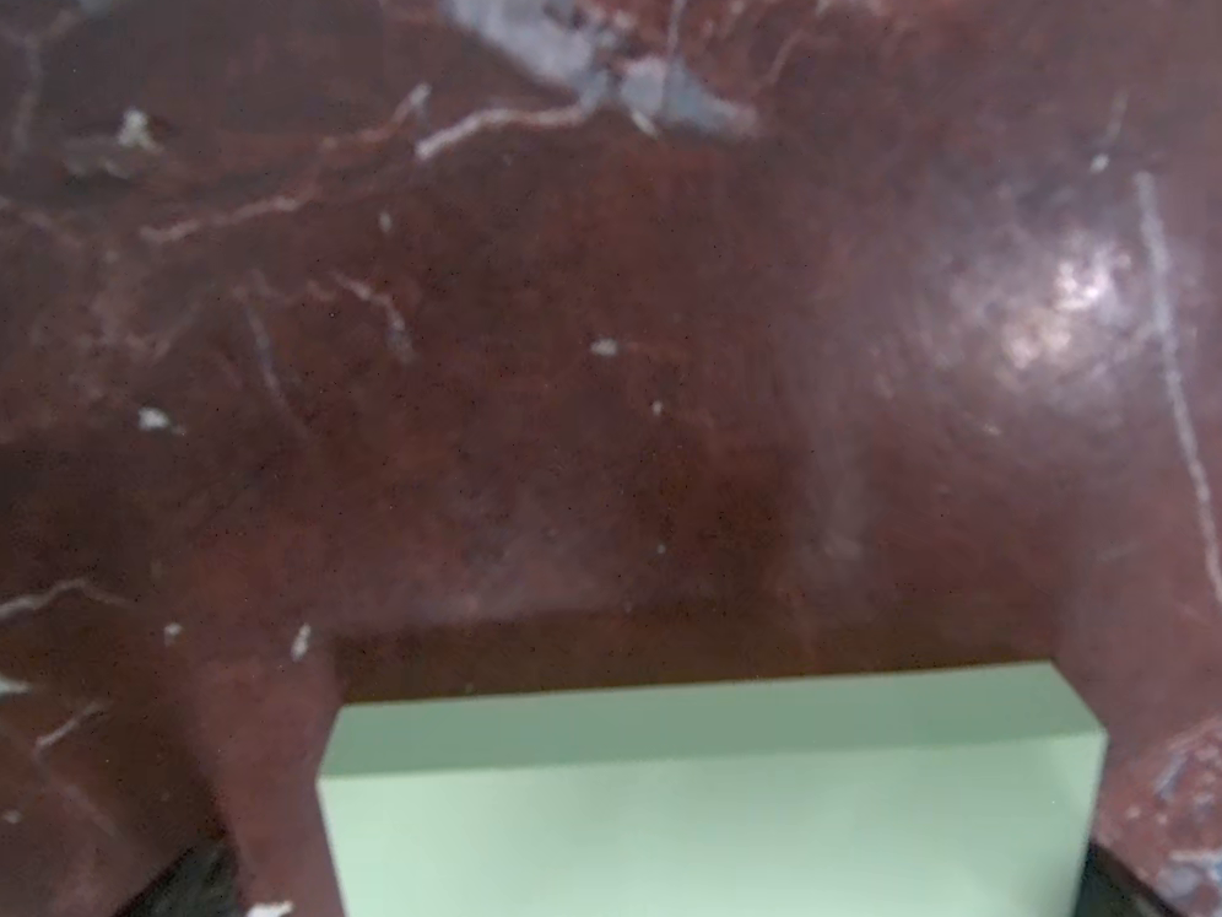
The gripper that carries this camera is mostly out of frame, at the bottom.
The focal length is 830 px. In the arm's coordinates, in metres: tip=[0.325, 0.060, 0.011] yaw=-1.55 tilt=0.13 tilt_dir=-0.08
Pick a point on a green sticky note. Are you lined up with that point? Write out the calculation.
Green sticky note: at (710, 915)
Where the gripper would land: (642, 881)
Error right in the image: about 0.007 m
Error up in the image: about 0.005 m, after correcting for the viewing angle (in raw pixels, the point is below the landing spot)
Image right, in the arm's axes = (cos(yaw), sin(yaw)) = (cos(-1.55), sin(-1.55)) = (0.021, -1.000)
Image up, in the arm's axes = (-sin(yaw), cos(yaw)) = (1.000, 0.021)
Move = error right * image right + error up * image up = 0.007 * (0.021, -1.000) + 0.005 * (1.000, 0.021) = (0.005, -0.007) m
Target = tip + move = (0.325, 0.060) + (0.005, -0.007) = (0.330, 0.053) m
Distance to move = sqrt(0.005^2 + (-0.007)^2) = 0.009 m
Lined up (within 0.02 m)? 0.009 < 0.02, so yes
